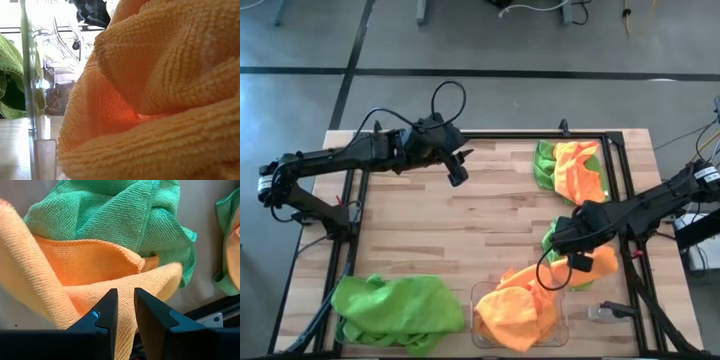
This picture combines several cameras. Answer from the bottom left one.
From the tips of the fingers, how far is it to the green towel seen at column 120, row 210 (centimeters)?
Roughly 8.6 cm.
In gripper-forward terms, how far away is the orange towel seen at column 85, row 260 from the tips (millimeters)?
Roughly 51 mm.
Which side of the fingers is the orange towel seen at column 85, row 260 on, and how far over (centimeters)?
Left 3.8 cm.
